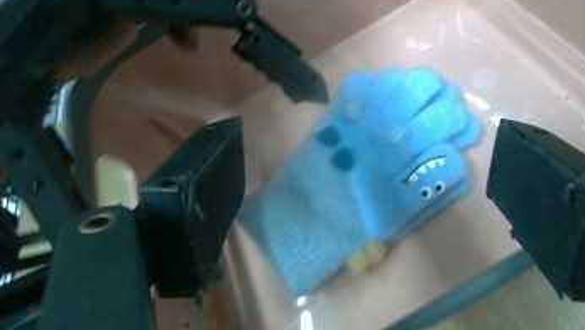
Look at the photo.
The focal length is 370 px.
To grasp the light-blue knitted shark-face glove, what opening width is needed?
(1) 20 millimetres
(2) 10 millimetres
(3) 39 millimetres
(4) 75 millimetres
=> 4
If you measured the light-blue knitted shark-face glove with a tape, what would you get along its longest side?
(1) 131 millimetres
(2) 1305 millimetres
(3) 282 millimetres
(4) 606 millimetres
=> 1
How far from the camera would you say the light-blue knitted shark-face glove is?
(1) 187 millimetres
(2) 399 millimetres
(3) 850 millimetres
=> 1
